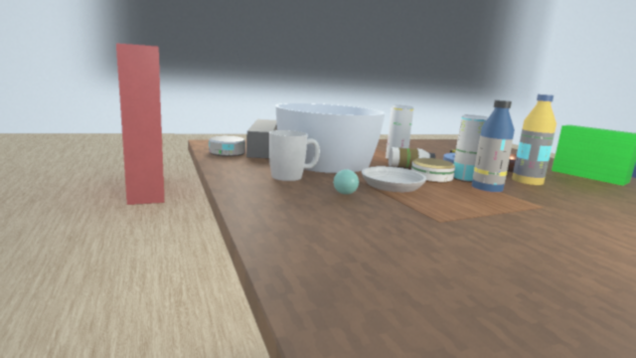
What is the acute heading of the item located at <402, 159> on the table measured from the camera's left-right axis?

1°.

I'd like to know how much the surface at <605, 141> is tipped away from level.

90°.

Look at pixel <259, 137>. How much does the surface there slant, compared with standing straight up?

1°.

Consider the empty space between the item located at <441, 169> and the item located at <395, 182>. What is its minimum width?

2cm.

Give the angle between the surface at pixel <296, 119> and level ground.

84°.

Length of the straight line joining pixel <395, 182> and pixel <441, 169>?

14cm.

